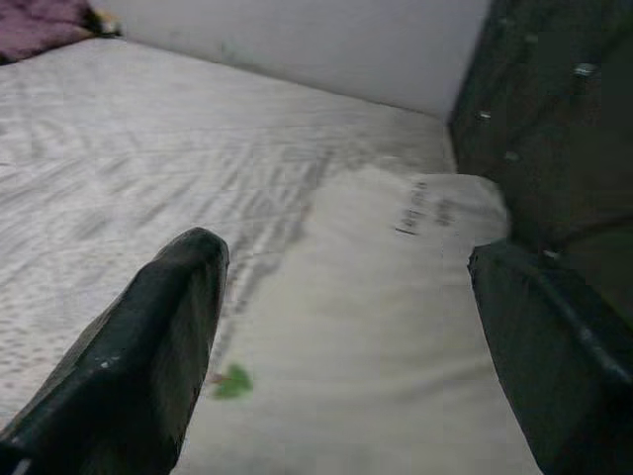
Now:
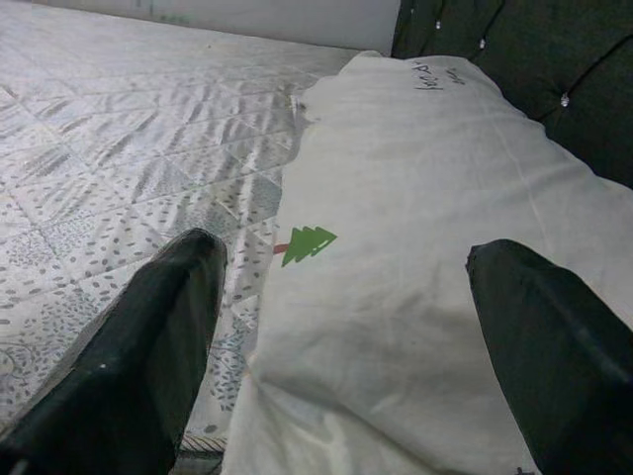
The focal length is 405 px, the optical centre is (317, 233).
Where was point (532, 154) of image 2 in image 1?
[457, 340]
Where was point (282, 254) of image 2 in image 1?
[213, 387]
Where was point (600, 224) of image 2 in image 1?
[477, 443]
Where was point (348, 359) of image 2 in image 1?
out of view
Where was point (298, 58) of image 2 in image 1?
[351, 120]
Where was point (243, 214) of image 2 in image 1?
[231, 303]
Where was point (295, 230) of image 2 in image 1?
[232, 365]
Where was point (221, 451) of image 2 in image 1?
out of view
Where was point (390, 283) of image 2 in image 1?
[273, 453]
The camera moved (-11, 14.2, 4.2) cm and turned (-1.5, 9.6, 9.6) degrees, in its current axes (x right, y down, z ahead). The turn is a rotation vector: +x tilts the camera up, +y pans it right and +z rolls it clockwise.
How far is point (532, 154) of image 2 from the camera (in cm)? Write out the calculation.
Match in image 1: (457, 340)
Lens distortion: small
With the camera's turn undone = (457, 340) rotated by (1.5, -9.6, -9.6) degrees = (398, 306)
Disparity in y = 306 - 154 = 152 px
Pixels from centre = 306 - 233 = 73 px
Depth = (focal length * move down - pixels from centre * move ahead) / disparity = (405 * 14.2 - 73 * 4.2) / 152 = (5751 - 306.6) / 152 = 5444.4 / 152 = 35.8 cm
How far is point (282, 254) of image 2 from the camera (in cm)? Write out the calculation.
Match in image 1: (213, 387)
Lens distortion: small
With the camera's turn undone = (213, 387) rotated by (1.5, -9.6, -9.6) degrees = (167, 405)
Disparity in y = 405 - 254 = 151 px
Pixels from centre = 405 - 233 = 172 px
Depth = (focal length * move down - pixels from centre * move ahead) / disparity = (405 * 14.2 - 172 * 4.2) / 151 = (5751 - 722.4) / 151 = 5028.6 / 151 = 33.3 cm
